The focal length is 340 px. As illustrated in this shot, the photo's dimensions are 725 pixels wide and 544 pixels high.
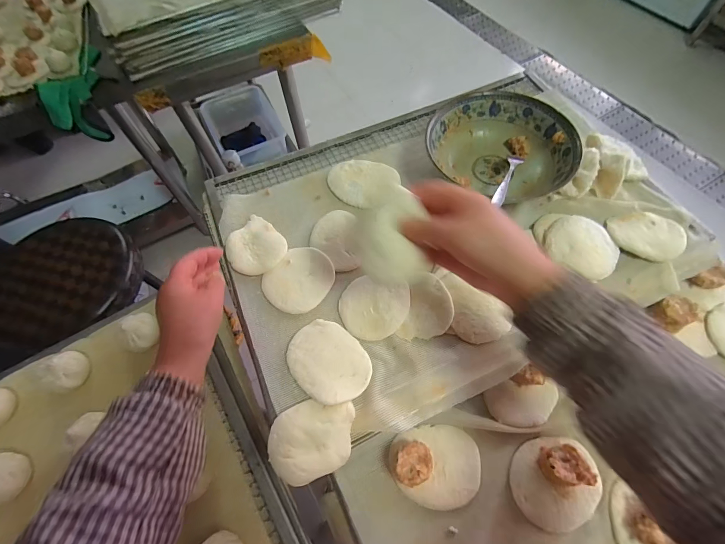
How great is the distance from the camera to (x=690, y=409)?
0.198m

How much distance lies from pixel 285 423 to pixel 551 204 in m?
0.438

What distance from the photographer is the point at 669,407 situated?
0.203 meters

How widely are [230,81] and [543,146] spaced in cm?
93.8

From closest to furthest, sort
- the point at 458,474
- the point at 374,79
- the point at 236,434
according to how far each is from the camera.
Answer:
the point at 458,474 < the point at 236,434 < the point at 374,79

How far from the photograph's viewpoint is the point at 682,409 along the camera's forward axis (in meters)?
0.200

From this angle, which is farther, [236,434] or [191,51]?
[191,51]

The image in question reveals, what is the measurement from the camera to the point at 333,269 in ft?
1.432

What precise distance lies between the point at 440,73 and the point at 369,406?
2.644 meters

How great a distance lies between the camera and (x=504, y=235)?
248 millimetres

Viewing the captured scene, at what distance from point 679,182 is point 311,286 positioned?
2041mm

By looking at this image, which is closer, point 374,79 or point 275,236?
point 275,236

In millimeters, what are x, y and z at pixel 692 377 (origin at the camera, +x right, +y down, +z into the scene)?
(197, 63, 202)

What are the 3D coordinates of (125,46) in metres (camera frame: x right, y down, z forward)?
(-0.597, -0.566, 0.850)

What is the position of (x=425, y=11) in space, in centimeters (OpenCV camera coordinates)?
(41.2, -169.4, 220.0)

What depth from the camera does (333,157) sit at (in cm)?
55.1

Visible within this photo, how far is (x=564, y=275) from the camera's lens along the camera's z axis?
0.780 feet

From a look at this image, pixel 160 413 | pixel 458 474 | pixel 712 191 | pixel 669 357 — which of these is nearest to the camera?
pixel 669 357

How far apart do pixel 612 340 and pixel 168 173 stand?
1420 mm

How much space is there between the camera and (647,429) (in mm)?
208

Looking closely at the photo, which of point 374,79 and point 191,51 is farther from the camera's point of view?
point 374,79

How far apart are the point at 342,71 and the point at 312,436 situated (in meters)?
2.579

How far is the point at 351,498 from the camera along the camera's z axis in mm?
364
